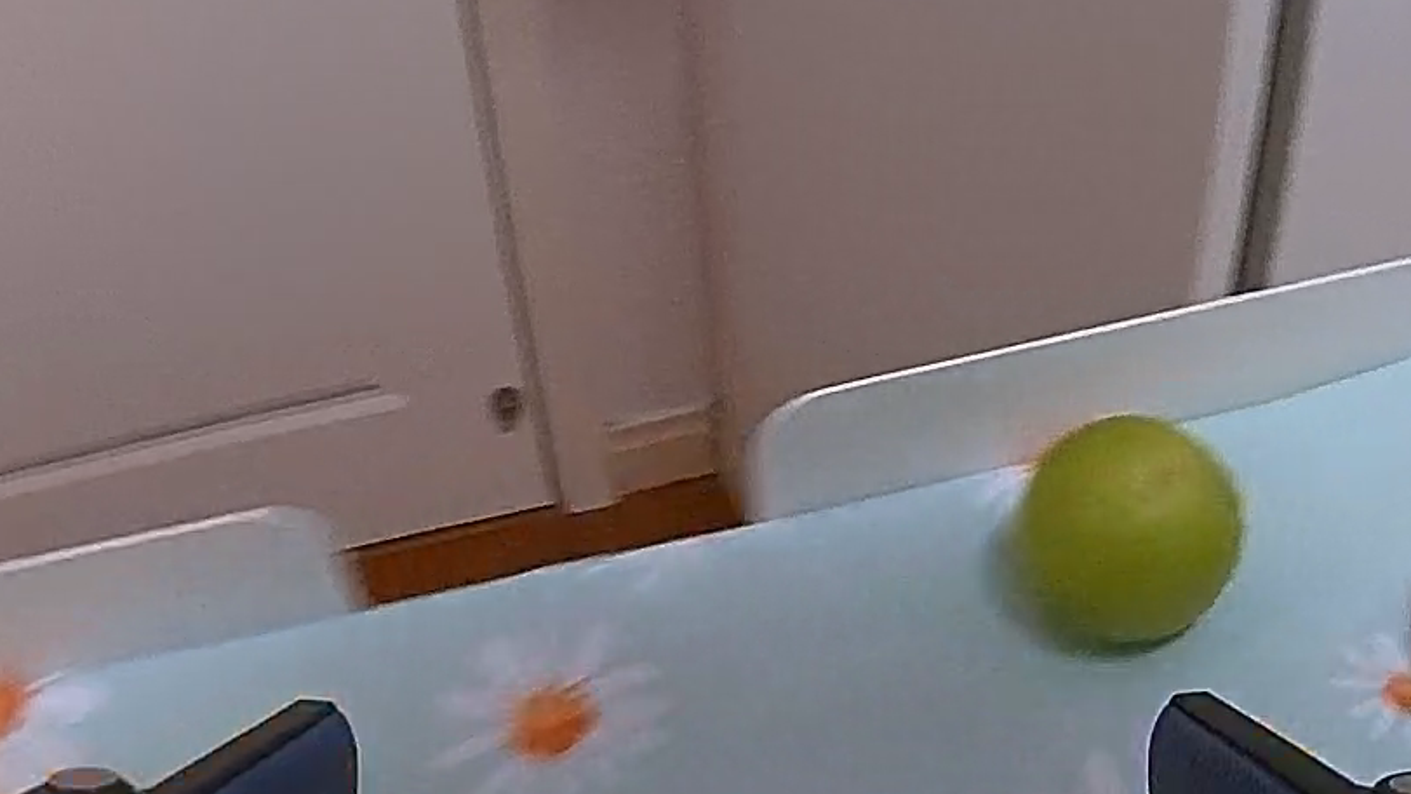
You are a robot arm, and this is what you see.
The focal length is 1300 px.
Input: Quick check: the round green fruit at (1131, 519) wider than 4 centimetres? True or false?
Output: true
